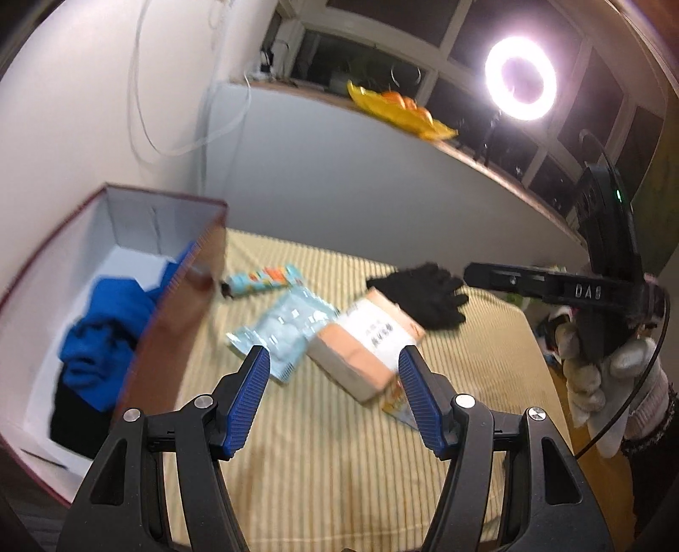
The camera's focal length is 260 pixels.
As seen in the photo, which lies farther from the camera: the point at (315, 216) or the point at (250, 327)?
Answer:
the point at (315, 216)
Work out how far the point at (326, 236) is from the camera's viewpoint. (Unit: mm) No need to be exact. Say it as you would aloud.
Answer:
seven hundred seven millimetres
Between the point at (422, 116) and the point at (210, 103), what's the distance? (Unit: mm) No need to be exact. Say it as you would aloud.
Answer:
four hundred eighty-three millimetres
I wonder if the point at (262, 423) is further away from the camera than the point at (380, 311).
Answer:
nope
